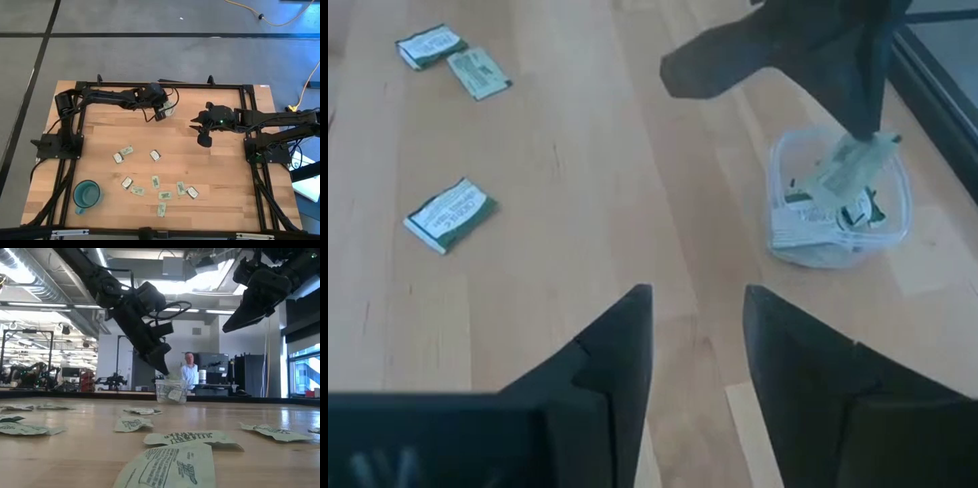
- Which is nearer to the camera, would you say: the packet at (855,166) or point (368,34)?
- the packet at (855,166)
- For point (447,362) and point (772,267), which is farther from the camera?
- point (772,267)
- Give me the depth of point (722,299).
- 28.3 cm
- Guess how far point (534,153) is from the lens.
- 33.1 cm
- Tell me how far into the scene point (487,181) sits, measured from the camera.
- 31.4 cm
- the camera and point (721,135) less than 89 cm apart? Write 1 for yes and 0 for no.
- 1
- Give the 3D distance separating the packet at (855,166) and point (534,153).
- 22.3 cm
